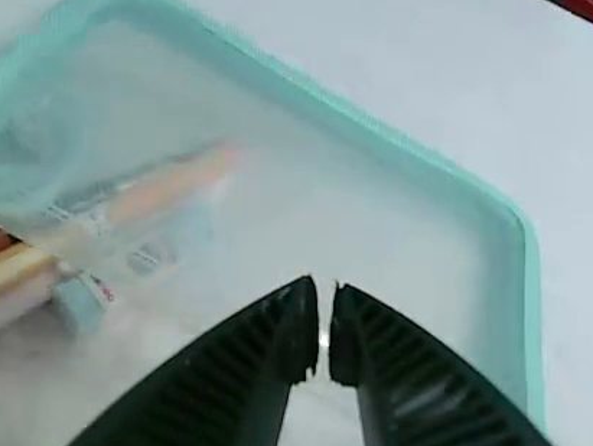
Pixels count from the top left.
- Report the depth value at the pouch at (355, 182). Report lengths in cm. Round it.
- 29 centimeters.
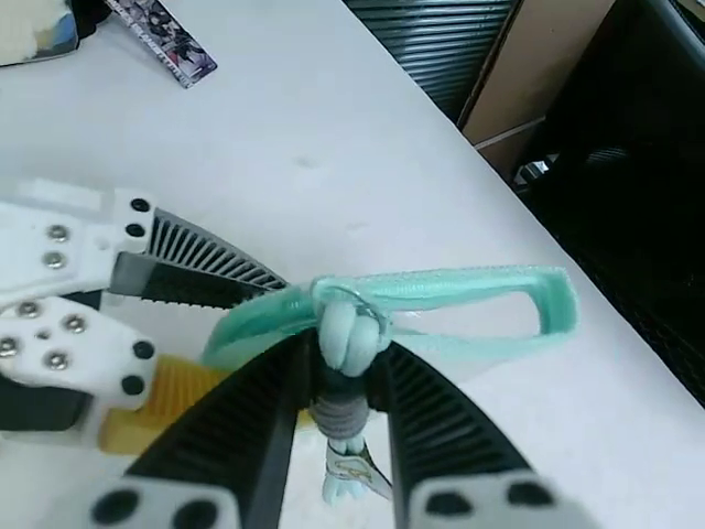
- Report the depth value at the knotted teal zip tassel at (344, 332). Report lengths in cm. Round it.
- 13 centimeters.
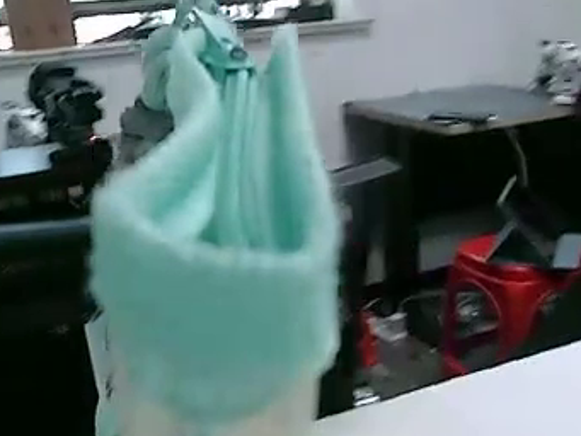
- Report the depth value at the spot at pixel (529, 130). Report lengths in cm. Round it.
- 228 centimeters.
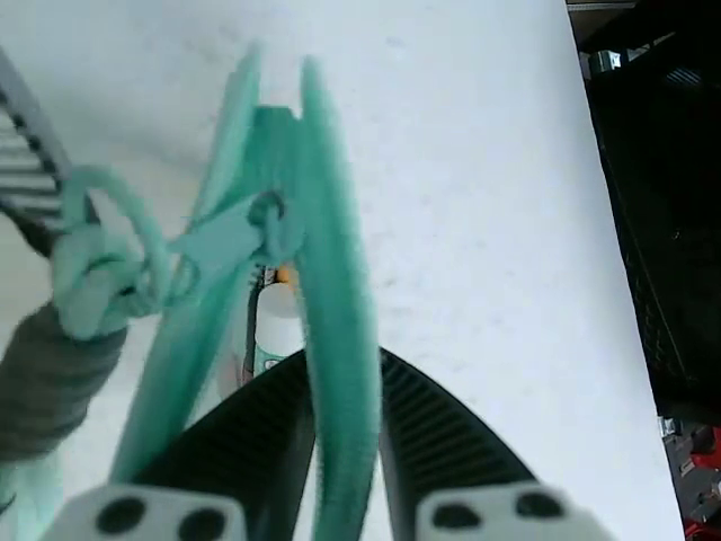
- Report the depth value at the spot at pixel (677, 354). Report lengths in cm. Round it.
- 61 centimeters.
